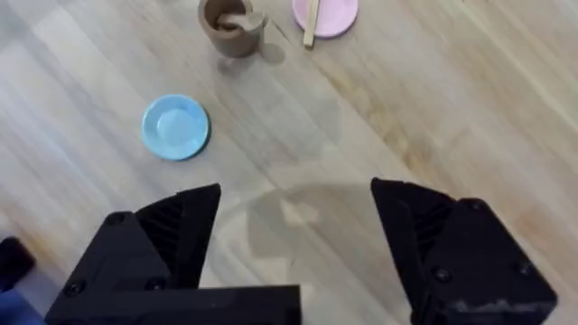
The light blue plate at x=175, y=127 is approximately 8.1cm in width.
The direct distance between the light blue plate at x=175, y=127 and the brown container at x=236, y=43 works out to 12.4cm.
